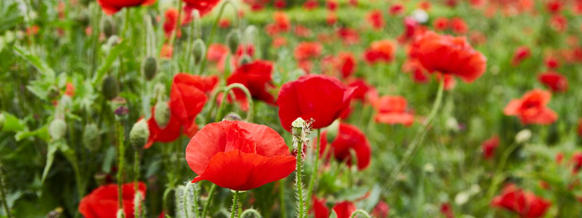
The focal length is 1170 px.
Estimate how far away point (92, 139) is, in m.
0.963
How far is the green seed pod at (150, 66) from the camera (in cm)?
98.3
